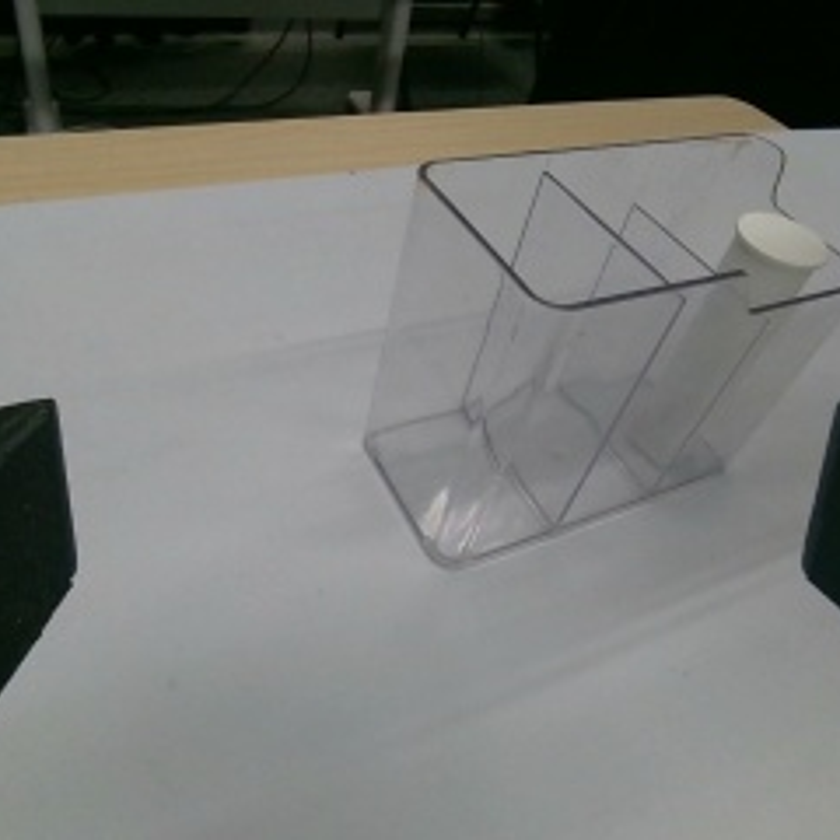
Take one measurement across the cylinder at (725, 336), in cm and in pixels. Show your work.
Physical size: about 8.3 cm
Edges: (655, 462), (792, 218)
Apparent size = sqrt((792 - 655)^2 + (462 - 218)^2) = 280 px
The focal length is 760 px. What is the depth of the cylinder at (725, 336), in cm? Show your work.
Depth = focal length * physical size / apparent size = 760 * 8.3 / 280 = 22.5 cm
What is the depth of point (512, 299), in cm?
16.7
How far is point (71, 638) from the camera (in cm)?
19.9
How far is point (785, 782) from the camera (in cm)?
20.3
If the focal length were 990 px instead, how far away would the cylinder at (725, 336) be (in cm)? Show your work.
Depth = focal length * physical size / apparent size = 990 * 8.3 / 280 = 29.3 cm
